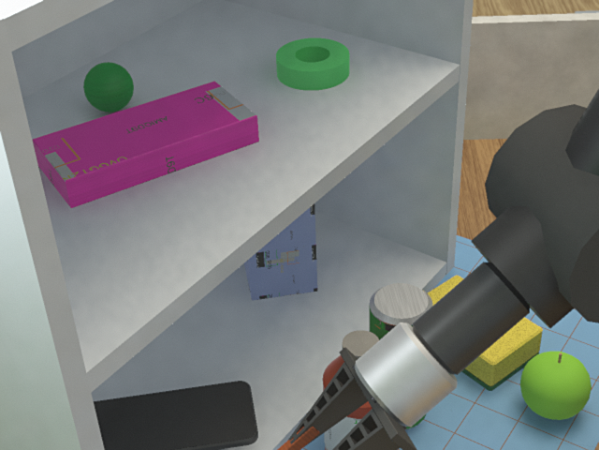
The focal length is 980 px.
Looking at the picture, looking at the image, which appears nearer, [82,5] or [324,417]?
[82,5]

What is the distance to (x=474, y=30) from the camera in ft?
4.134

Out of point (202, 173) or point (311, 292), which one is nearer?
point (202, 173)

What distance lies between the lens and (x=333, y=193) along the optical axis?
109.2 cm

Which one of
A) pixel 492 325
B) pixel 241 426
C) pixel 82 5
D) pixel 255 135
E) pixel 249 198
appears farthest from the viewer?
pixel 241 426

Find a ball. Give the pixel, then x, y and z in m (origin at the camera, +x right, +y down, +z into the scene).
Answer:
(109, 86), at (-0.161, -0.117, 0.828)

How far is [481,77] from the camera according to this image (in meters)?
1.300

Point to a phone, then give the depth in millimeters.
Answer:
(180, 419), 867 millimeters

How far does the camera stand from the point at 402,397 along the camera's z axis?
0.616 meters

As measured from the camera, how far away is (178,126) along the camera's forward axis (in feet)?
2.570

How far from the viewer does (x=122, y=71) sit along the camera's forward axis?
0.837m

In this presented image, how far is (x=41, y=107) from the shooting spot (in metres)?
0.869

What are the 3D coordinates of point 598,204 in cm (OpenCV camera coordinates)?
(17.3, -1.2, 56.6)

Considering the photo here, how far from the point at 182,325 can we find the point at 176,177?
0.250m

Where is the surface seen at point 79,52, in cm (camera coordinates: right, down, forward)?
(-20.7, -16.2, 92.0)

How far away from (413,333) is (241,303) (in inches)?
15.65

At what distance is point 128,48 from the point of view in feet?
3.140

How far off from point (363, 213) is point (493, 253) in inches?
18.76

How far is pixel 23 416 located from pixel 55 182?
0.192 m
